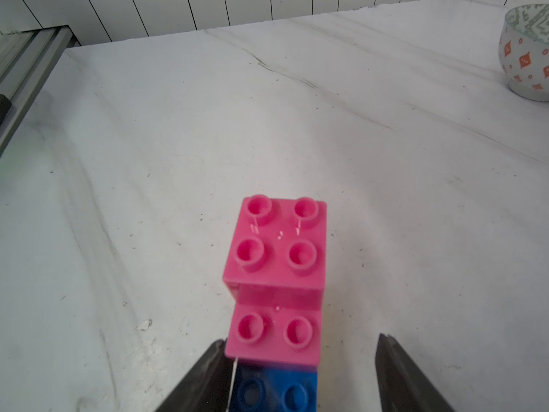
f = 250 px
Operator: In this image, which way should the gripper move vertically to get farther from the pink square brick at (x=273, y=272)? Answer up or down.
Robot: Down.
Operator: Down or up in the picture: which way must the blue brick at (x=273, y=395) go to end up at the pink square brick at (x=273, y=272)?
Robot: Up.
